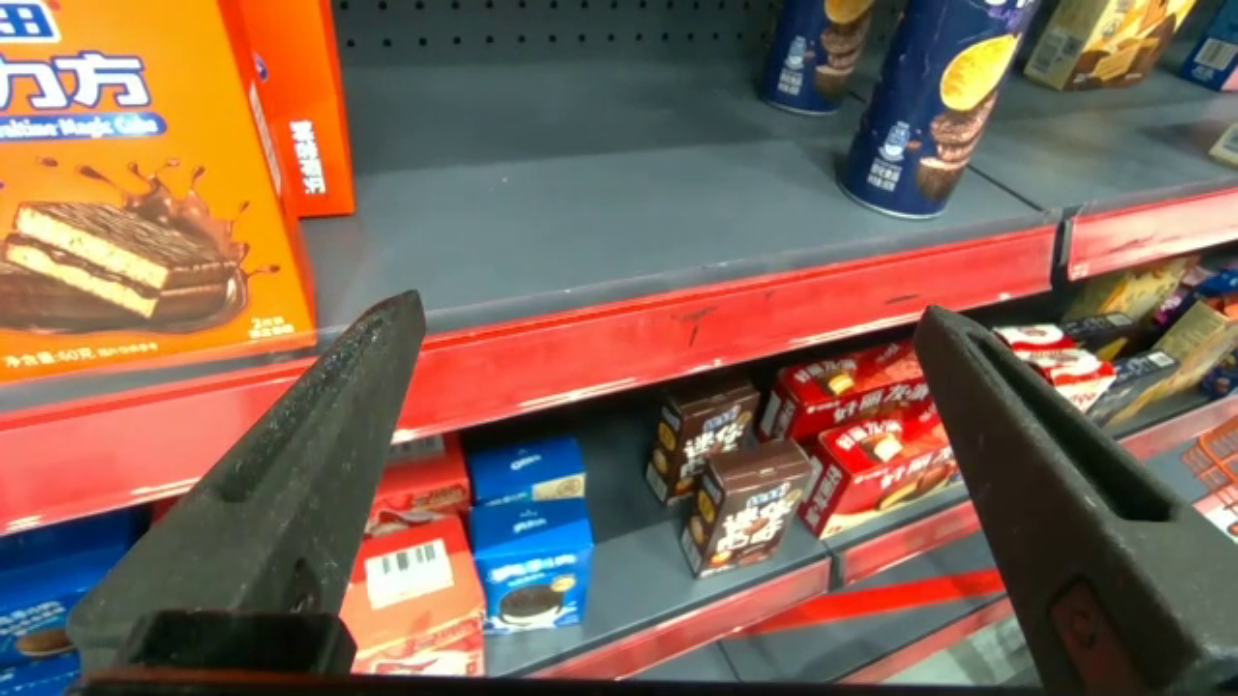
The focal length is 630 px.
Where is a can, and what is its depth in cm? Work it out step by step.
Location: (956, 35)
Opposite edges: (881, 74), (988, 119)
Apparent size = sqrt((988 - 881)^2 + (119 - 74)^2) = 116 px
Actual size ≈ 6.3 cm
Distance = focal length * actual size / apparent size = 630 * 6.3 / 116 = 34.2 cm
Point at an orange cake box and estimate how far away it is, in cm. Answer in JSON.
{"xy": [157, 267], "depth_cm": 20.1}
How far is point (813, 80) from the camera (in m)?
0.462
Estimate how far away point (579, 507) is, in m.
0.534
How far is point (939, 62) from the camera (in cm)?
32.4
